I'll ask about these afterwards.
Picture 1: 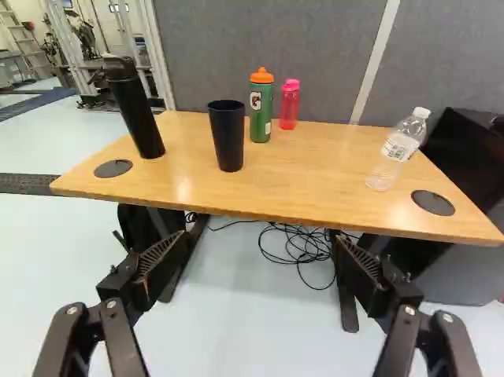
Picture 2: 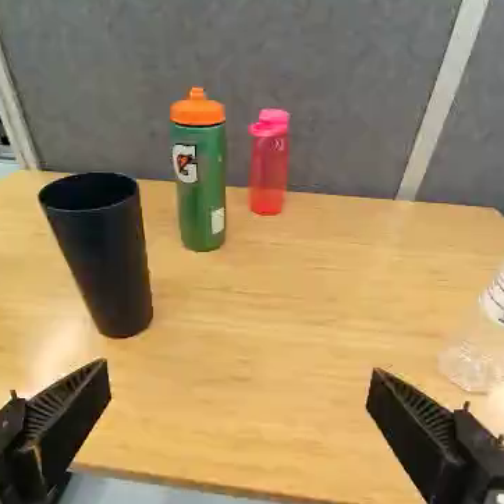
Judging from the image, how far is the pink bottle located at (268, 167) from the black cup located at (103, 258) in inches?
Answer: My estimate is 14.6 inches.
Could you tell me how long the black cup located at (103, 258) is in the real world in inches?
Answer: It's 7.1 inches long.
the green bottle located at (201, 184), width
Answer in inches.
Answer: I'd say 2.7 inches.
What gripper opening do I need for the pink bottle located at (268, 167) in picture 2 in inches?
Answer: The pink bottle located at (268, 167) in picture 2: about 2.6 inches.
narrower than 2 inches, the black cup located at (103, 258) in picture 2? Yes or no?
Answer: no
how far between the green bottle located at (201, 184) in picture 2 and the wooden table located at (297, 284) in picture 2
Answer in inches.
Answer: Around 7.8 inches, point to point.
